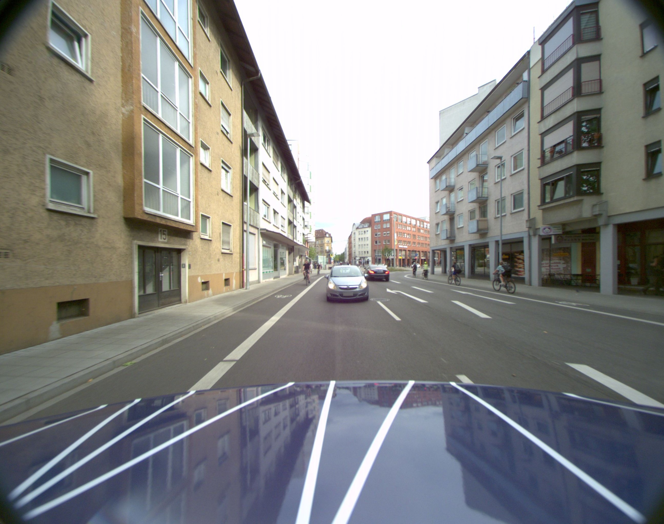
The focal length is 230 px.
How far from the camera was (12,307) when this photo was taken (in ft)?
12.6

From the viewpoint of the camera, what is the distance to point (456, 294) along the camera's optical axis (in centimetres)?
1313

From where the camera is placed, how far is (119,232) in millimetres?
5719

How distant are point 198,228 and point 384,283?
14.8m

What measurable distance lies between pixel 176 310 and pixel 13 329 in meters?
3.89

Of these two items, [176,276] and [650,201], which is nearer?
[176,276]

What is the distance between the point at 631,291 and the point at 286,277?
959 inches

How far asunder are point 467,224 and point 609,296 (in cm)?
1318

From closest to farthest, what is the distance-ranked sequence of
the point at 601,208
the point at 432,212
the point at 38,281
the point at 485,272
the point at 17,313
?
the point at 17,313
the point at 38,281
the point at 601,208
the point at 485,272
the point at 432,212

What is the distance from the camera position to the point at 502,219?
18142 mm

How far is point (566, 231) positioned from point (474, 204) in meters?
8.42

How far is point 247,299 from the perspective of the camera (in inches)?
400

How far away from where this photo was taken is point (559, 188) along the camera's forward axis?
583 inches

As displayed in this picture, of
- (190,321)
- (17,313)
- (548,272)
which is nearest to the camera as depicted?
(17,313)

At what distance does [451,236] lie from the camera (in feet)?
86.5

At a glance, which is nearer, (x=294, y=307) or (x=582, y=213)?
(x=294, y=307)

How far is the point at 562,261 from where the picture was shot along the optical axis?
16504mm

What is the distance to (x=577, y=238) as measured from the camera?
14.1 m

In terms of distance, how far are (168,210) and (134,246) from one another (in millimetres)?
1769

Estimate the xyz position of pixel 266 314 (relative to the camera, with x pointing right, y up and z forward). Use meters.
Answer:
(-2.23, -1.66, 7.75)

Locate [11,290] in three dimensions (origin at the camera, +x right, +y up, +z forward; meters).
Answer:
(-5.27, -0.42, 3.82)

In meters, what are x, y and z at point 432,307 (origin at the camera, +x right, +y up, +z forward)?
(3.75, -1.61, 8.86)
